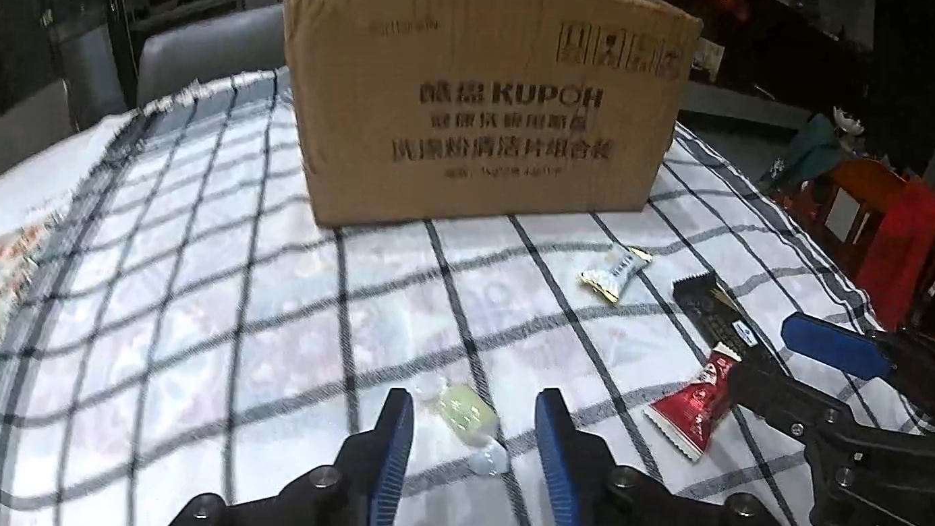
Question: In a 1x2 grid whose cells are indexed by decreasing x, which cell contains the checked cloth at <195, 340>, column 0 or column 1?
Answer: column 1

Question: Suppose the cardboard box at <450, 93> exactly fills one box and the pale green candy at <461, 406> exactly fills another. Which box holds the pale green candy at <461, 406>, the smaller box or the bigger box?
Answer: the smaller box

